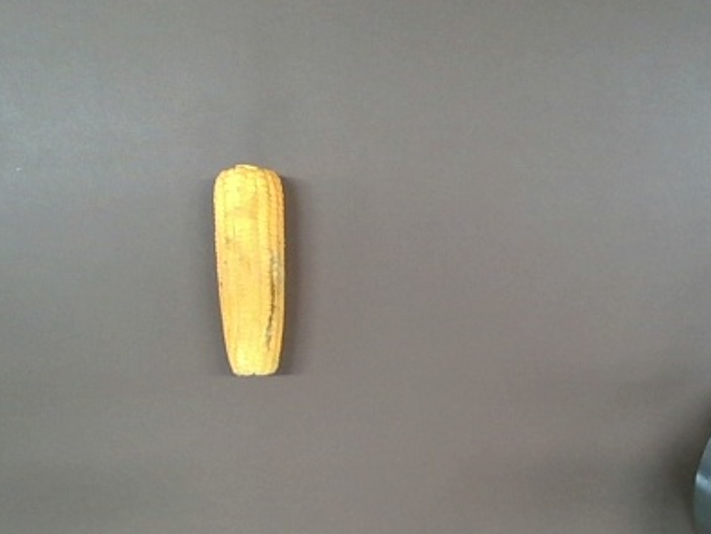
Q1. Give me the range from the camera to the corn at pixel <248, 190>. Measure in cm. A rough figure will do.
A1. 49 cm

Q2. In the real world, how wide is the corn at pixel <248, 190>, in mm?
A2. 47 mm

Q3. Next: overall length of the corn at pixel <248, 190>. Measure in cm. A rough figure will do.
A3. 15 cm

